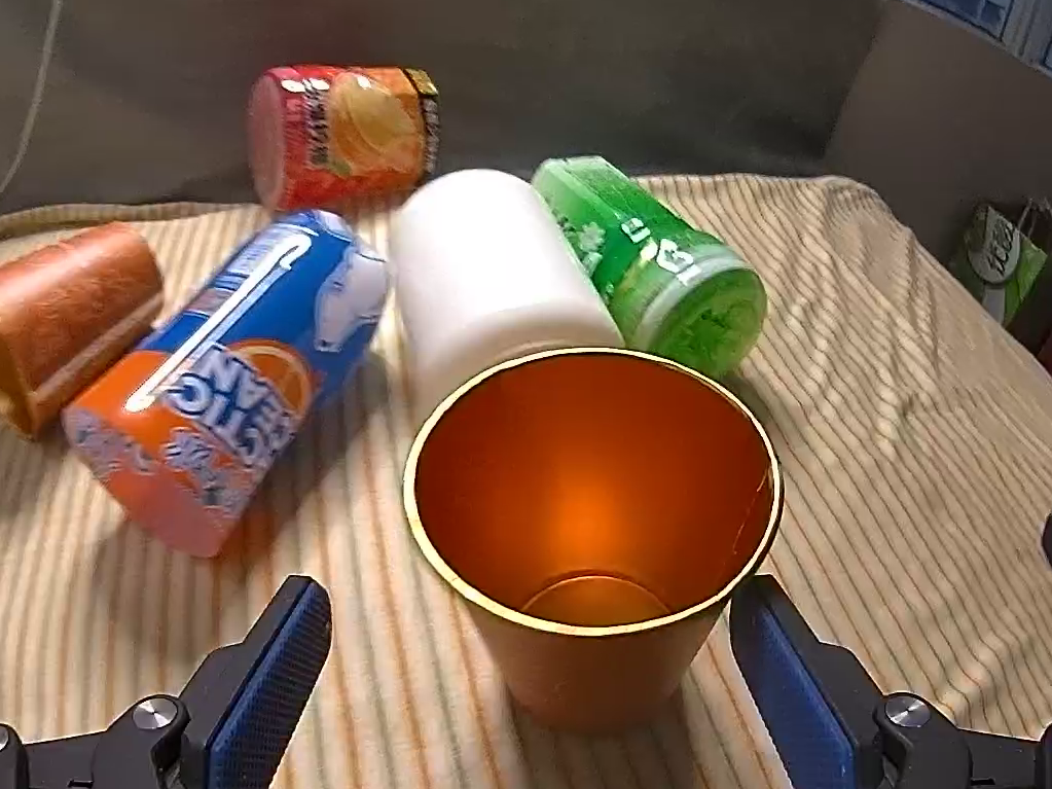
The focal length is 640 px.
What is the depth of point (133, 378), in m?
0.153
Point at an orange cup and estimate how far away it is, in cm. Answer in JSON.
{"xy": [48, 319], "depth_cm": 18.2}
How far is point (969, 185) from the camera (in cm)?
56.0
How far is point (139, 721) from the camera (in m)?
0.068
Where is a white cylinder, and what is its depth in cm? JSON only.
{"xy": [488, 281], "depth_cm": 19.2}
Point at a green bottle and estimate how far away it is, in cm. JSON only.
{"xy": [677, 290], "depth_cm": 22.0}
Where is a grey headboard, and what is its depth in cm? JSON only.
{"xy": [654, 40], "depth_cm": 38.7}
